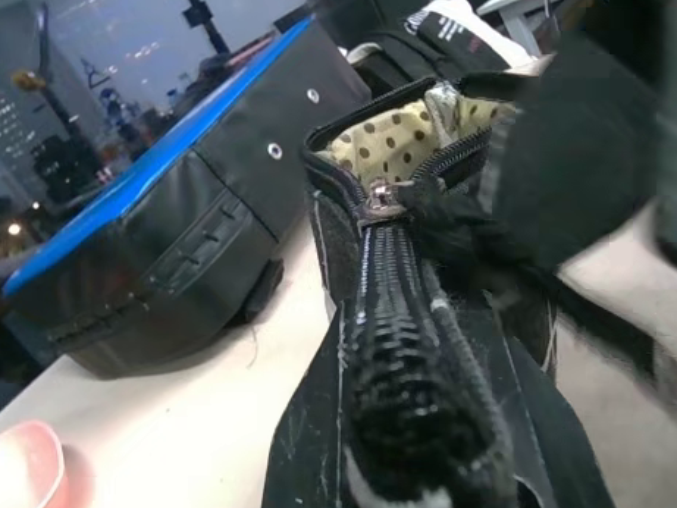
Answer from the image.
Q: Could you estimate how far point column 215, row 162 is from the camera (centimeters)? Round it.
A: 41 cm.
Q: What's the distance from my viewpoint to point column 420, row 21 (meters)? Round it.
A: 0.75 m.
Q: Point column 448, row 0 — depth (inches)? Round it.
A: 30 in.
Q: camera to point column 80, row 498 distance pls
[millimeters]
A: 331 mm.
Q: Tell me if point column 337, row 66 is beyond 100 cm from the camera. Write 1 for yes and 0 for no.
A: 0
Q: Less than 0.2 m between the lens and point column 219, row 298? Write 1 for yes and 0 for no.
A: 0
